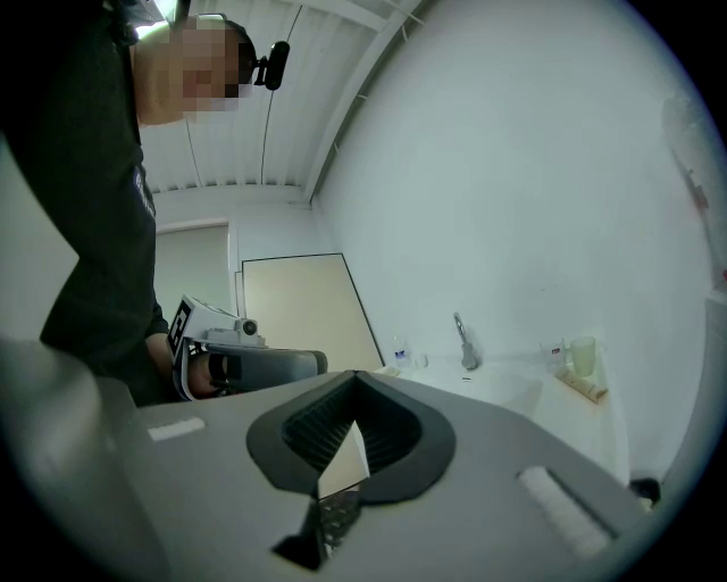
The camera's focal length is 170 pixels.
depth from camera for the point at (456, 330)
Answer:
725 millimeters
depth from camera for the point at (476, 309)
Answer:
634 millimeters
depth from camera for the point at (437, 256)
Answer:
761 millimeters
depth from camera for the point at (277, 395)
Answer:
72 millimeters
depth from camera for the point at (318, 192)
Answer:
1873 millimeters
